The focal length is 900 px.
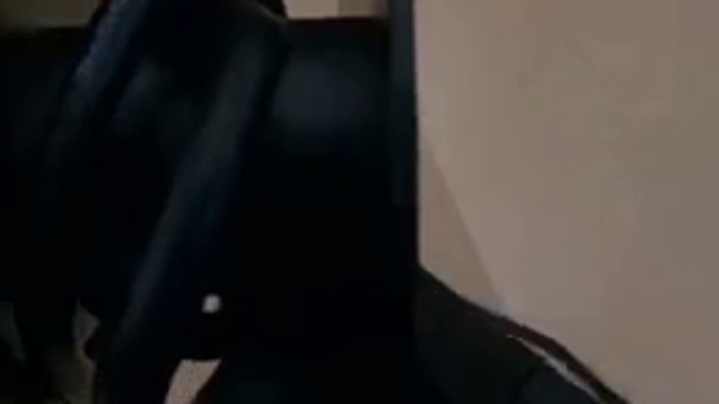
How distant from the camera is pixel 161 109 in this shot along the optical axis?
0.315ft

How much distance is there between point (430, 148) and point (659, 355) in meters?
0.10

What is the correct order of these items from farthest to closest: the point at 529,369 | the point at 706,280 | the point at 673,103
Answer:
the point at 673,103, the point at 706,280, the point at 529,369

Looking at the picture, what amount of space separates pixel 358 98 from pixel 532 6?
263 millimetres

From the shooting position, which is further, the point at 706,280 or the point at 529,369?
the point at 706,280

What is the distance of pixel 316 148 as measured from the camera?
9.2 centimetres

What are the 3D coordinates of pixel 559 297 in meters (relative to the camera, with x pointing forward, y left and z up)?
(0.294, -0.063, -0.030)

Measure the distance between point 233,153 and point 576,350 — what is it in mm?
219

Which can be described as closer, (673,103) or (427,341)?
(427,341)

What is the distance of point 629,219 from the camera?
30.5cm

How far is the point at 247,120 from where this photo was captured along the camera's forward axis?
9.0cm

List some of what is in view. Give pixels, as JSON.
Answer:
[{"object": "black spool", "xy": [170, 184]}]

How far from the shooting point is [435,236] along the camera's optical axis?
302 mm

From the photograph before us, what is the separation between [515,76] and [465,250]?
0.07 meters

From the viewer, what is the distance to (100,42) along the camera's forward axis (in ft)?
0.31

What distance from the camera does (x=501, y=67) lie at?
1.079 ft

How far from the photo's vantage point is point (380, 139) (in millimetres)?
91

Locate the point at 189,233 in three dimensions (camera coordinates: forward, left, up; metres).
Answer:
(0.089, 0.017, -0.003)
